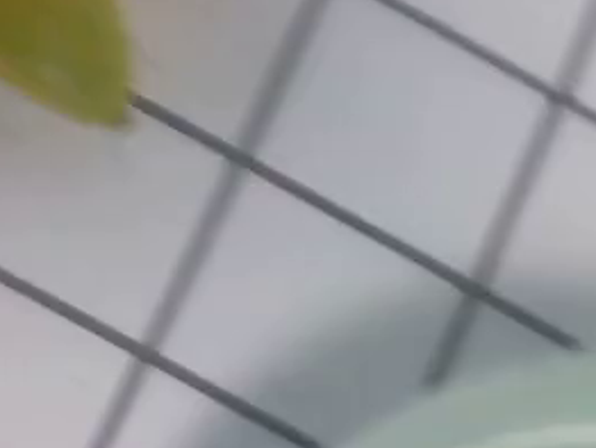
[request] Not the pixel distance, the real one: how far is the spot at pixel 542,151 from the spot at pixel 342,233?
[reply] I'd say 1.6 in.
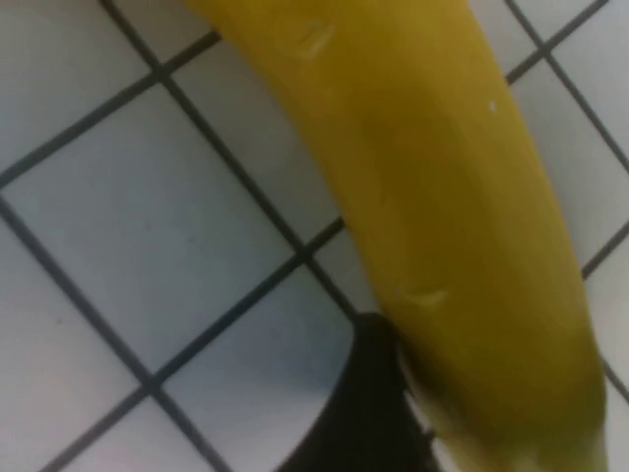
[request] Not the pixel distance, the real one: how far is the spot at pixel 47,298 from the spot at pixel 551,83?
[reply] I'd say 5.1 in.
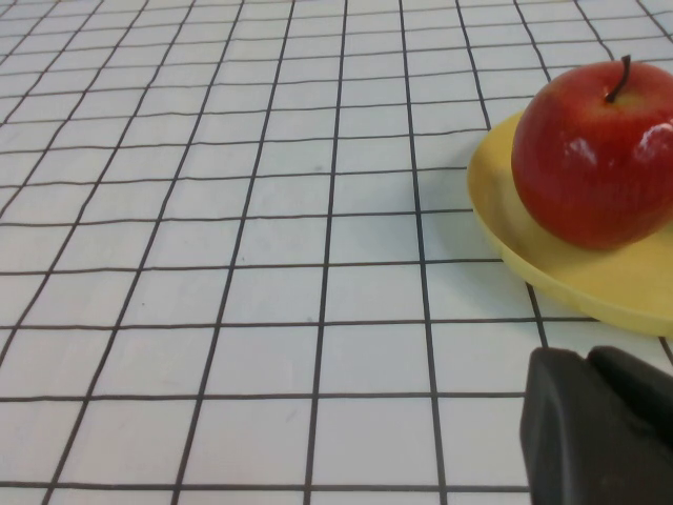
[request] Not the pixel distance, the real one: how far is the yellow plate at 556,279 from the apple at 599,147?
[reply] I'd say 2.6 in.
